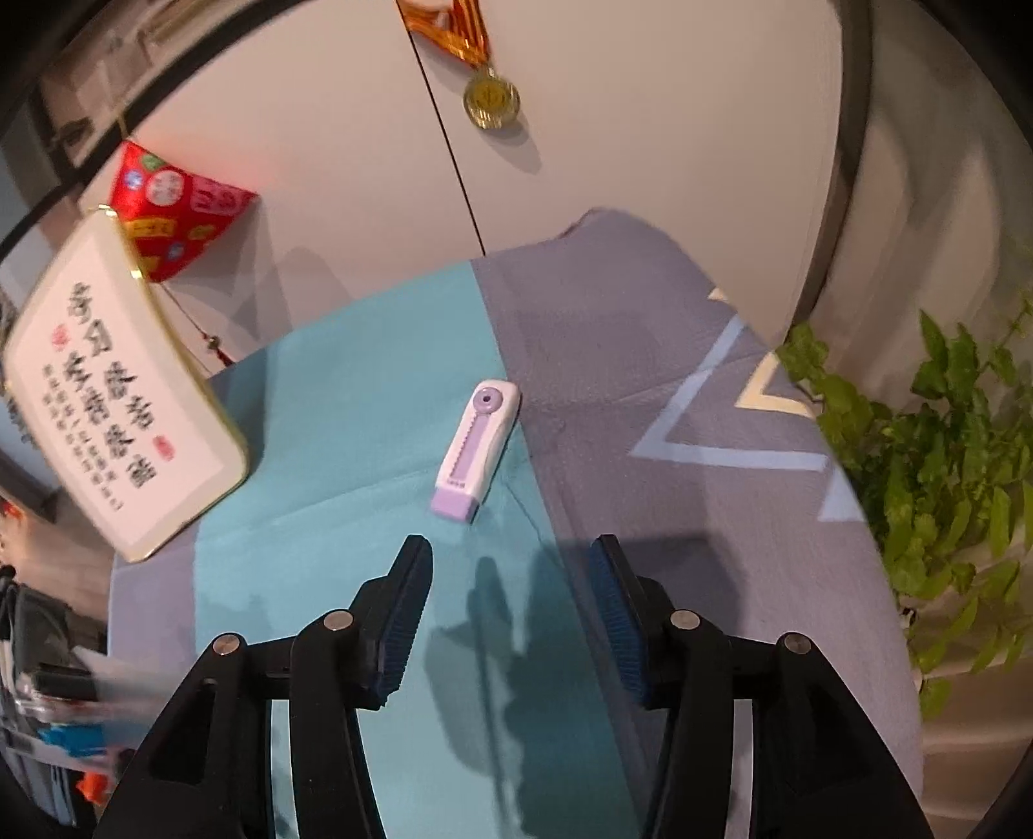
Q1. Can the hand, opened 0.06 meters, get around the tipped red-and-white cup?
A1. I don't see any tipped red-and-white cup in this image.

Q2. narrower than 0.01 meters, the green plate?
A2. The camera can't see the green plate from here.

Q3. At which pixel can you see the white-and-purple eraser, and how far away, in metres?
A3. (475, 448), 0.19 meters

